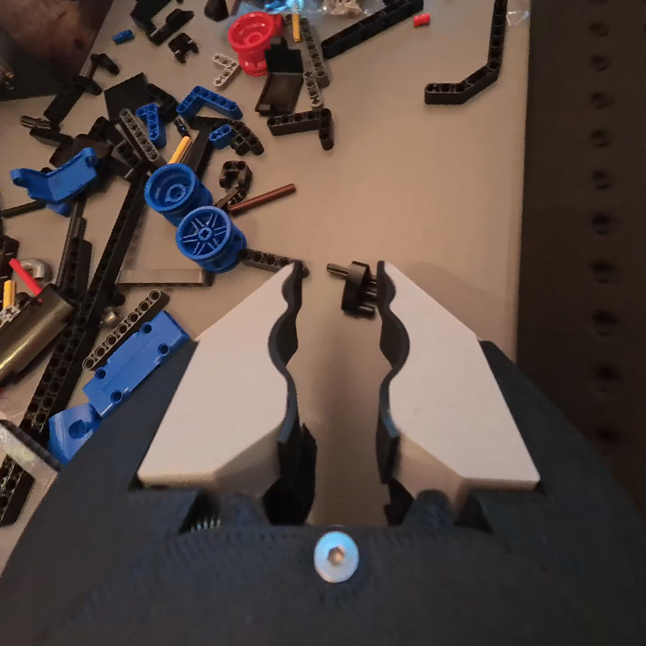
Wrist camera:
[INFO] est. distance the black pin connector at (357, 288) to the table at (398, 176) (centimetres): 7.3
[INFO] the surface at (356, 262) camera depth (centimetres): 17.2
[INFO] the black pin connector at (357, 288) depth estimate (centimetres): 17.0
